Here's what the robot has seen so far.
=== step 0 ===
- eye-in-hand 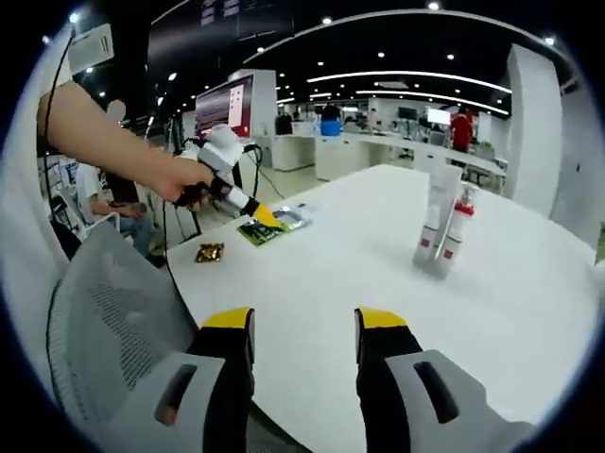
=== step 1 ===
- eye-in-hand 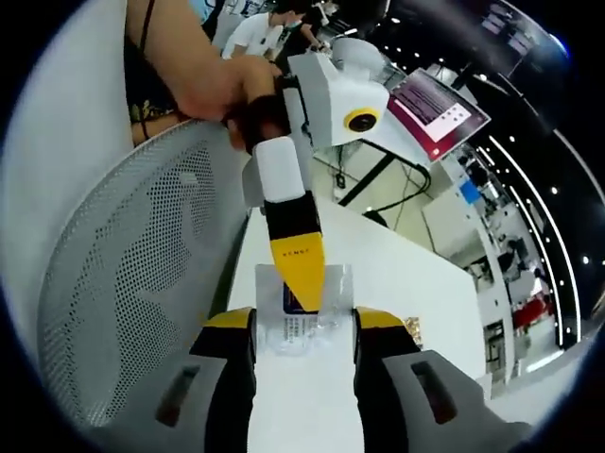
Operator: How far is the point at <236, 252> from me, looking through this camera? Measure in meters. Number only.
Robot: 0.299
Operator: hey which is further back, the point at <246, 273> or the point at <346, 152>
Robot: point at <346, 152>
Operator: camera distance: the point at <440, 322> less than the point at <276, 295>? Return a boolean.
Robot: False
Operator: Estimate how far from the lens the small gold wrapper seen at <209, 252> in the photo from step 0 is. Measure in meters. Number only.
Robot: 0.388
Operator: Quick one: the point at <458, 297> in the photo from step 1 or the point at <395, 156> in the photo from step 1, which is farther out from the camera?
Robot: point at <458, 297> in the photo from step 1
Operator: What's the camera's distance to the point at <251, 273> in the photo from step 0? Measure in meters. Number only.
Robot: 0.335
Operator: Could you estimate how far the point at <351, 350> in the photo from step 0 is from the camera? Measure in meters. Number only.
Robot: 0.201
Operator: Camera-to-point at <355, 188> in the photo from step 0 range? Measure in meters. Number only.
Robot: 0.701
